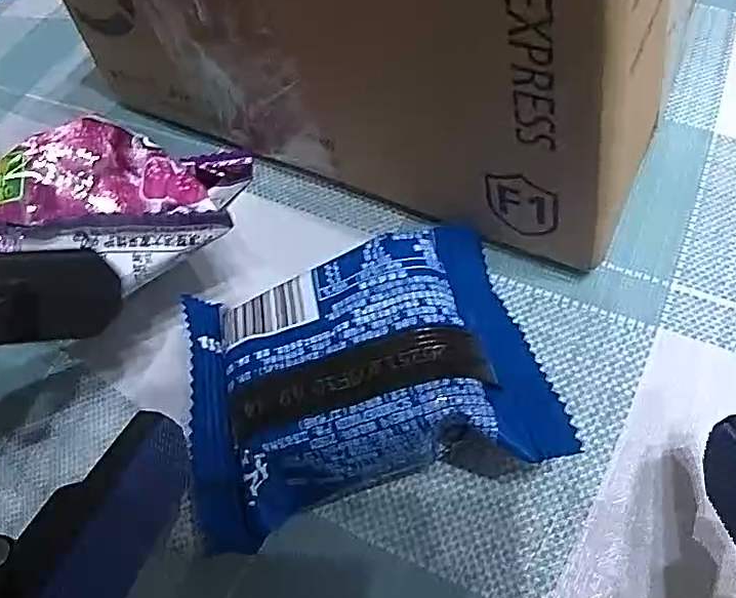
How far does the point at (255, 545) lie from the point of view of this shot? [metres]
roughly 0.140 m
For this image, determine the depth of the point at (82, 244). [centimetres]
roughly 14.8 cm
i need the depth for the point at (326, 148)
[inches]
roughly 7.4 in
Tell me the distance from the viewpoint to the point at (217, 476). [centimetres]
roughly 14.2 cm
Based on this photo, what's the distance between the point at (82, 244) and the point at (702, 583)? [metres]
roughly 0.169 m
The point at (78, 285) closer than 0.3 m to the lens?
yep
